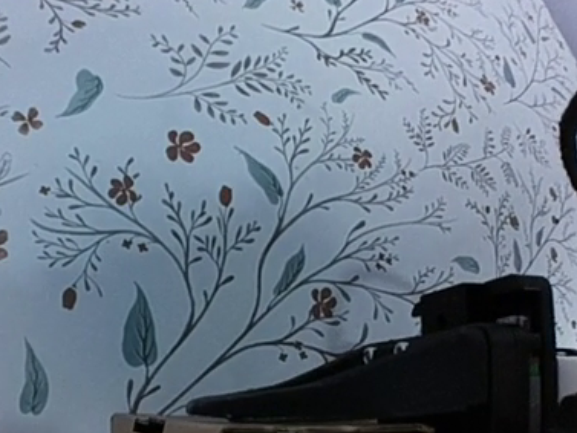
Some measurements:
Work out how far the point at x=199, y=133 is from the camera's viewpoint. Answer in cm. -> Approximately 23.3 cm.
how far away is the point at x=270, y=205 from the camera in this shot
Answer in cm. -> Roughly 24.2 cm.
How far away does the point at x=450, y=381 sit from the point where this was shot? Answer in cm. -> 12.3 cm or so.
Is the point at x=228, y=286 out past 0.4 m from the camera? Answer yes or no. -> no
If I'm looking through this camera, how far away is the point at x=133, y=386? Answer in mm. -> Looks like 182 mm.
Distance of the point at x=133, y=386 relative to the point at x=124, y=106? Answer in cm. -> Around 11.9 cm, point to point.
